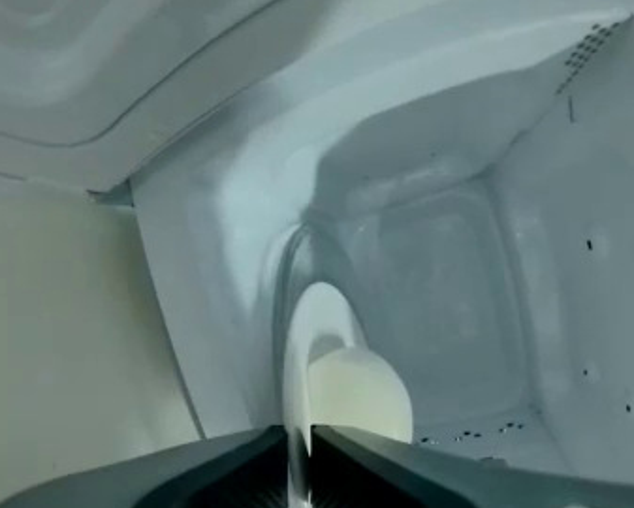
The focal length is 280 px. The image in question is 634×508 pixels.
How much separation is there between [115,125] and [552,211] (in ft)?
0.90

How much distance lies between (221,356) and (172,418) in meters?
0.05

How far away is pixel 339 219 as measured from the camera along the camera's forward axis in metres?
0.32

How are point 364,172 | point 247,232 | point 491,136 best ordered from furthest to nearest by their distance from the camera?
point 364,172
point 491,136
point 247,232

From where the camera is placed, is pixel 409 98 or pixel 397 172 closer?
pixel 409 98

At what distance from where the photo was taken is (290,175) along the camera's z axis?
163 mm

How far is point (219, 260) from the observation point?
0.11 m

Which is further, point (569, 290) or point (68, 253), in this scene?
point (569, 290)

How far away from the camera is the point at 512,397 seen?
278 mm

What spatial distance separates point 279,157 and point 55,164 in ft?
0.29

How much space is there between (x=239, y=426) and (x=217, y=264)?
66 millimetres

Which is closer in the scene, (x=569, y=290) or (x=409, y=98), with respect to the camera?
(x=409, y=98)

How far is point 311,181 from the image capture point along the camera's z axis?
193 mm

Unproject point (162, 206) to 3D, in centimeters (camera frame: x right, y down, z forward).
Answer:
(-6.1, -2.0, 10.4)

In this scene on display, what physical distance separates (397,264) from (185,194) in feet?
0.90

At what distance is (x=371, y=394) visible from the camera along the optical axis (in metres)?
0.13

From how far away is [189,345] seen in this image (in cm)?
10.2

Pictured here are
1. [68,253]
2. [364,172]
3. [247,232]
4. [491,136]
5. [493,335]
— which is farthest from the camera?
[493,335]

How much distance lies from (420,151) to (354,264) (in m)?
0.16

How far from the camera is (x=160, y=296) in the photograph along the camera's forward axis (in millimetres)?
105

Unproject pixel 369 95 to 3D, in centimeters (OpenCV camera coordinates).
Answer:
(1.8, -5.5, 9.3)

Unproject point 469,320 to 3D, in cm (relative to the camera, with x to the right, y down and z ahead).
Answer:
(17.9, 7.5, 30.4)

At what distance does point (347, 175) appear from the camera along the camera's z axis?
0.23m
